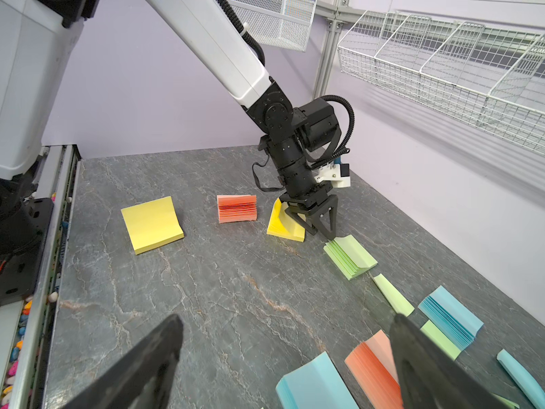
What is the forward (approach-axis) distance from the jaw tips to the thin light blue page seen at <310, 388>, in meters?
0.086 m in the pointing direction.
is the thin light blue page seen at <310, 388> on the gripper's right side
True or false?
True.
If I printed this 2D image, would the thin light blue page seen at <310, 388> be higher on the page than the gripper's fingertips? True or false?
False.
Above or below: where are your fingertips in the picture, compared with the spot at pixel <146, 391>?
The fingertips appear above the spot at pixel <146, 391> in the picture.
